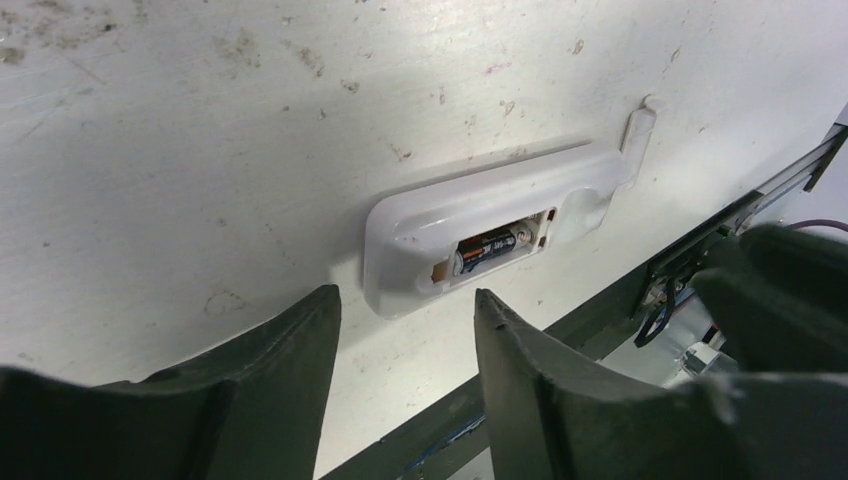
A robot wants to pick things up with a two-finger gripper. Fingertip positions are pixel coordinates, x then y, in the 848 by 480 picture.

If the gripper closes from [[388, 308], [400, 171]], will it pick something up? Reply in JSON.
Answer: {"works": false, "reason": "off_balance"}

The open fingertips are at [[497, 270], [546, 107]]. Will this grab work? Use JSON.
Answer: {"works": true}

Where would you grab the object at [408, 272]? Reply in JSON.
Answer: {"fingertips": [[530, 262], [576, 100]]}

